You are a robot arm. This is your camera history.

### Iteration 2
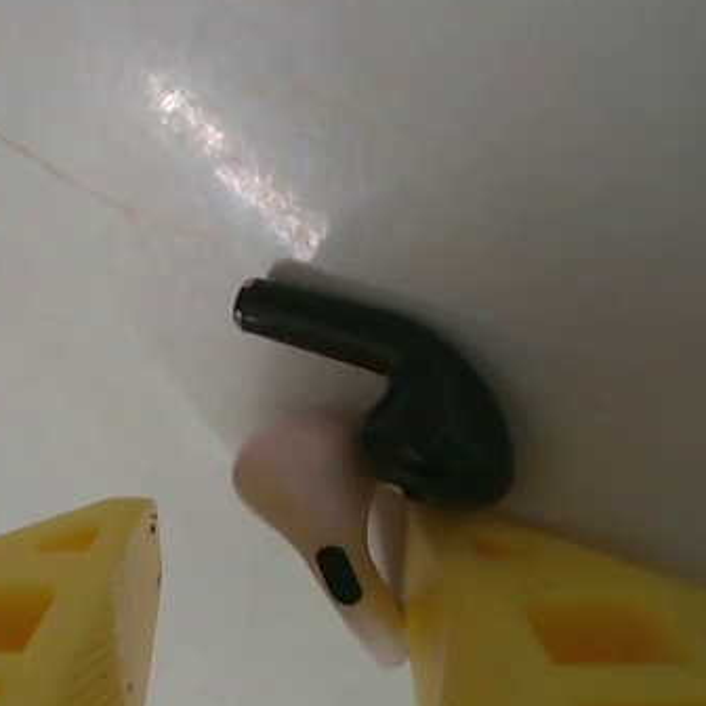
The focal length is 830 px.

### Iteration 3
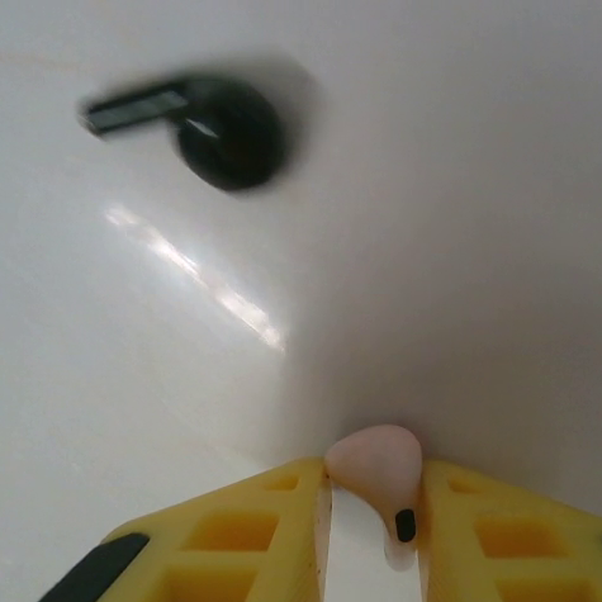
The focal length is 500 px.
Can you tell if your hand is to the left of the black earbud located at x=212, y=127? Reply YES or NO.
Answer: NO
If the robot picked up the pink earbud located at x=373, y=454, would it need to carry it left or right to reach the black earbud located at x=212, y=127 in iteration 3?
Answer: left
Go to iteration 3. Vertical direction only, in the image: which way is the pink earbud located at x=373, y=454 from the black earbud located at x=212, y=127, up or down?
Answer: down
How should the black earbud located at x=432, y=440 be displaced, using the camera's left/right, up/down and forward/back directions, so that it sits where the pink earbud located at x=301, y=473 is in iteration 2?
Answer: left 1.2 cm; down 0.6 cm; forward 1.1 cm
